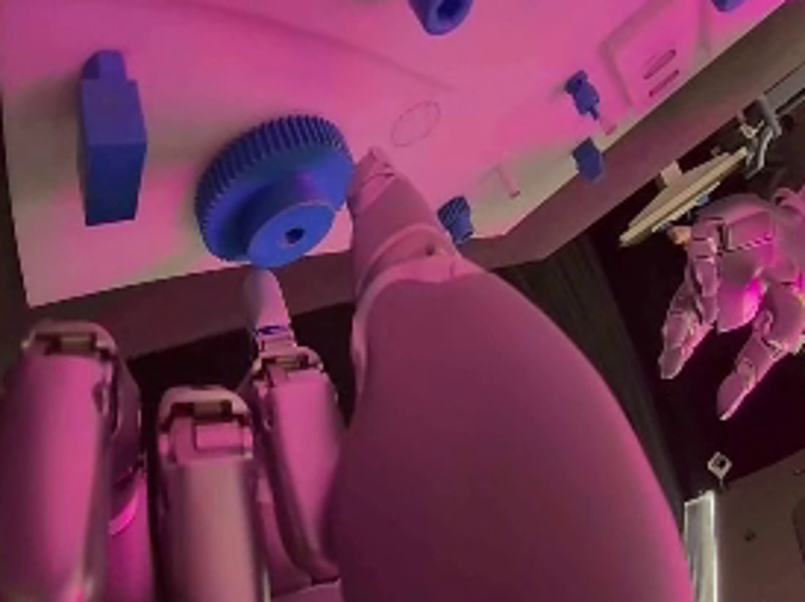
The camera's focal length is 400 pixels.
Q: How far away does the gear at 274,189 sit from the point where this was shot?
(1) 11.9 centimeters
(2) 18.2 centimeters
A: (1)
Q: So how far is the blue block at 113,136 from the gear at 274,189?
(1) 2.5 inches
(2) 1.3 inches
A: (1)
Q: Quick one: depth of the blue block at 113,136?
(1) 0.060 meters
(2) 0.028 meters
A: (1)
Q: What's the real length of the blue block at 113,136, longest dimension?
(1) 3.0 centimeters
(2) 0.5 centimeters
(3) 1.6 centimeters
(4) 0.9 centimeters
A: (1)
